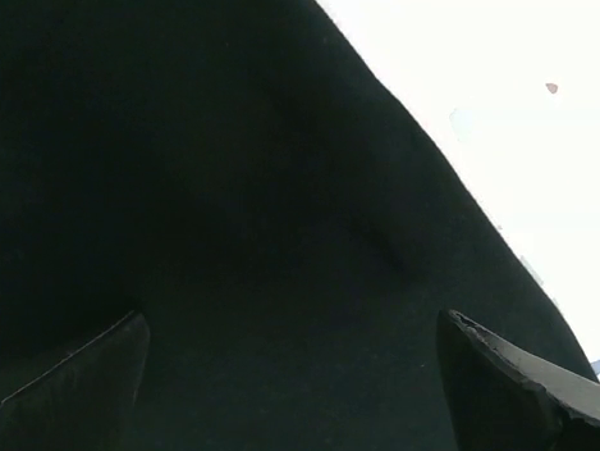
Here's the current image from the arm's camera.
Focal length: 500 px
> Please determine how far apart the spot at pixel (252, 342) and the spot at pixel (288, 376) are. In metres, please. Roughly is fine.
Approximately 0.02m
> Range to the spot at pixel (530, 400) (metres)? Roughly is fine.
Approximately 0.08m
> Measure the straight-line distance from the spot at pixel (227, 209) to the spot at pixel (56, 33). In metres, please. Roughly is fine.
Approximately 0.06m
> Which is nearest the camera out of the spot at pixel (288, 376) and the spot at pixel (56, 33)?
The spot at pixel (56, 33)
